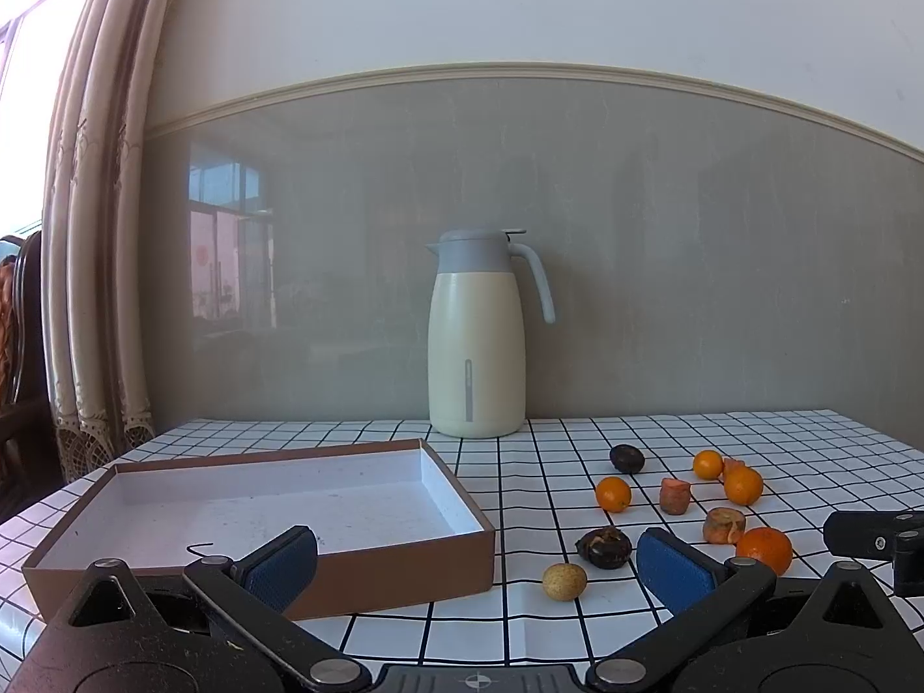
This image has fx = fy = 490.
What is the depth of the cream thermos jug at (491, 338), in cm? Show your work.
True size ≈ 26.7 cm
Endpoints: (491, 230), (491, 436)
Apparent size = 436 − 230 = 206 px
Distance from the camera = focal length × true size / apparent size = 490 × 26.7 / 206 = 63.5 cm
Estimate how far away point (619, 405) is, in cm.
74.2
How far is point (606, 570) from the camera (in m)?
0.33
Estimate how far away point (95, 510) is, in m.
0.33
